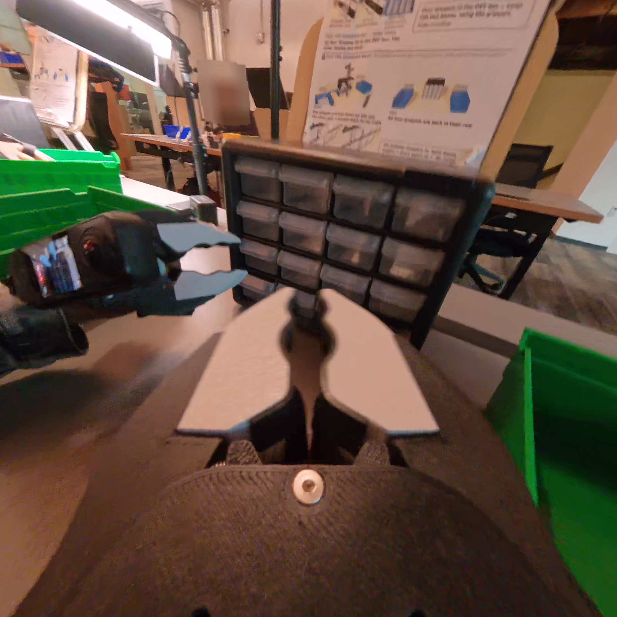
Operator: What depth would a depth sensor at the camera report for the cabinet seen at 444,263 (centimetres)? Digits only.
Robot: 23.3
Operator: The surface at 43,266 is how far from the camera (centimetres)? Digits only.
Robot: 16.3
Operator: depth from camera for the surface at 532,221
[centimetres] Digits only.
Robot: 133.7
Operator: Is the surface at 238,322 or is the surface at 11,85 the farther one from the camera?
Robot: surface at 11,85
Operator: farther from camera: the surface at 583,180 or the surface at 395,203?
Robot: surface at 583,180
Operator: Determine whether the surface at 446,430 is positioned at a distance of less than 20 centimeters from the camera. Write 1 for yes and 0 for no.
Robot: 1
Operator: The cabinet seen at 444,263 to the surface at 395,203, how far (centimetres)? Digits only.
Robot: 7.0
